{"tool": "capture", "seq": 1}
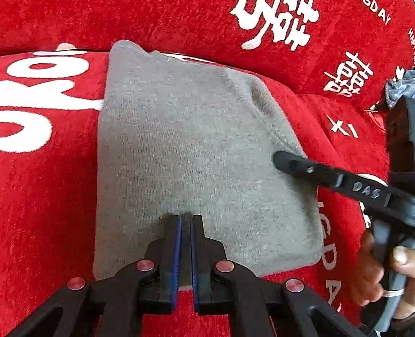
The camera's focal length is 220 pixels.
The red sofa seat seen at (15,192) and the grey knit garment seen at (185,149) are 15.2 centimeters apart.
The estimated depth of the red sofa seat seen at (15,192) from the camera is 13.6 centimeters.
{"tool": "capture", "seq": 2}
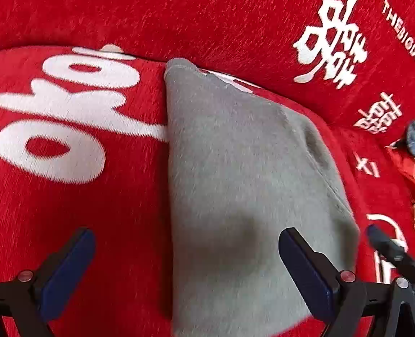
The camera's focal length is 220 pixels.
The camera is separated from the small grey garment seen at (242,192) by 16.3 centimeters.
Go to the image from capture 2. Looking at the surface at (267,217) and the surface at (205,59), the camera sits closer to the surface at (267,217).
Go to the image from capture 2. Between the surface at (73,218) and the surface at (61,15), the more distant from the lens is the surface at (61,15).
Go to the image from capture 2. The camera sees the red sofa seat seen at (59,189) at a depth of 15.2 centimeters.
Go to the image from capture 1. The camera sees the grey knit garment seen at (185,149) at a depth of 16.4 centimeters.
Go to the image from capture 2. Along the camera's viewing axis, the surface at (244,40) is 27.6 centimeters out.
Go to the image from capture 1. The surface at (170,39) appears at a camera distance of 31.2 centimeters.
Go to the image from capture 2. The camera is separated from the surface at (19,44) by 21.1 centimeters.
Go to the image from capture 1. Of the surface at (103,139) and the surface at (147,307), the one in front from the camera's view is the surface at (147,307).
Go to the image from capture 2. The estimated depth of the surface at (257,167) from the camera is 18.6 centimeters.
